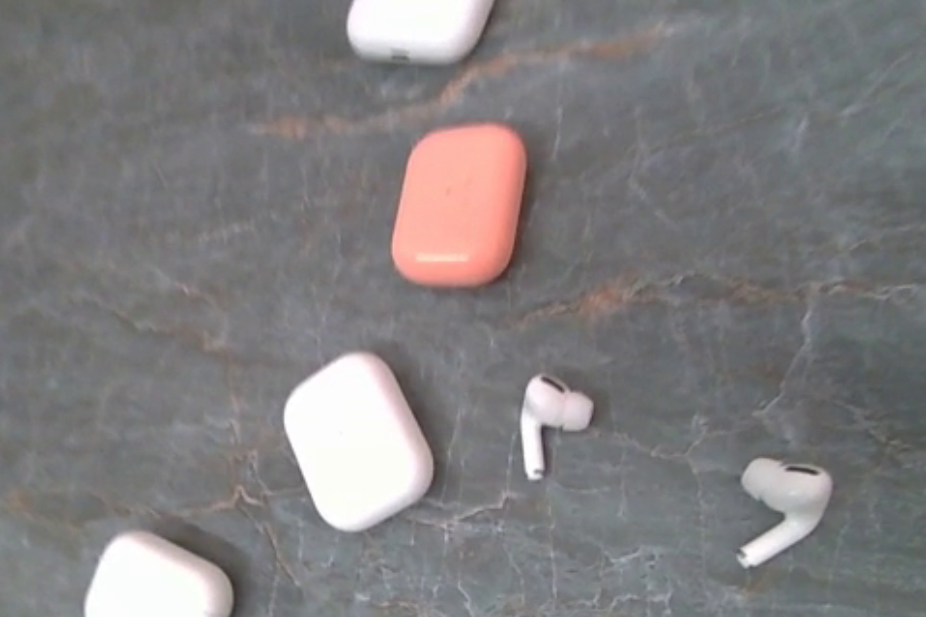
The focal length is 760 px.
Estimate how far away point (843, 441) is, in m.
0.213
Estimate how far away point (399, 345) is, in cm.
28.1
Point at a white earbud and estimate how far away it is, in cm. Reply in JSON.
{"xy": [795, 490], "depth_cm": 20.3}
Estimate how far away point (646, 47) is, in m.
0.270
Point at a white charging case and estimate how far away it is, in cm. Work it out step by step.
Pixel: (362, 451)
Edges: (319, 370), (392, 516)
Span in pixels = √((392 − 319)² + (516 − 370)²) = 163 px
Physical span ≈ 5.8 cm
Depth = focal length × physical span ÷ span in pixels = 760 × 5.8 ÷ 163 = 27.0 cm
